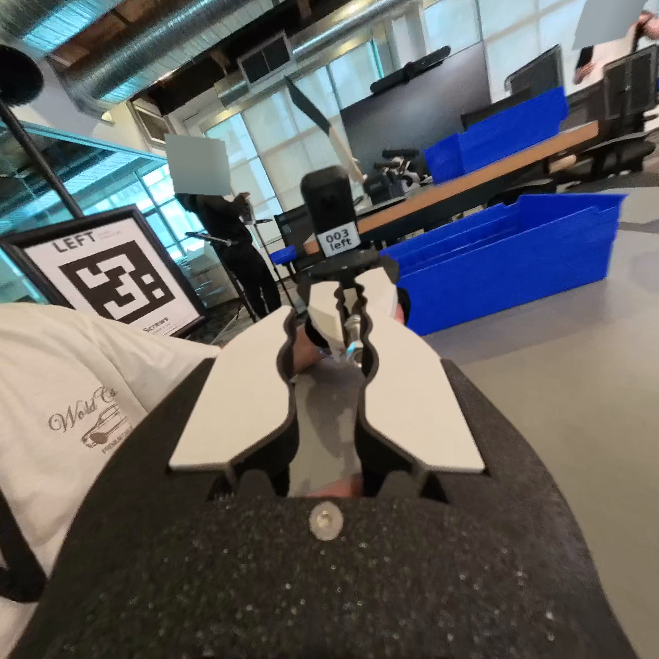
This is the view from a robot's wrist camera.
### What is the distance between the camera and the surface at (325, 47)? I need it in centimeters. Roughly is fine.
~357cm.

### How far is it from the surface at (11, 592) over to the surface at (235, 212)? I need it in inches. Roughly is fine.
~87in.

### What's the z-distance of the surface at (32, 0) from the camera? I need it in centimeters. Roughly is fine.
~186cm.

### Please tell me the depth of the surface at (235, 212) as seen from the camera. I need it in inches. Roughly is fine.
~82in.

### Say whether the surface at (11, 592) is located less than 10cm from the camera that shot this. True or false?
False.

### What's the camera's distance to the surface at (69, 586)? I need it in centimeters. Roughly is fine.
~4cm.

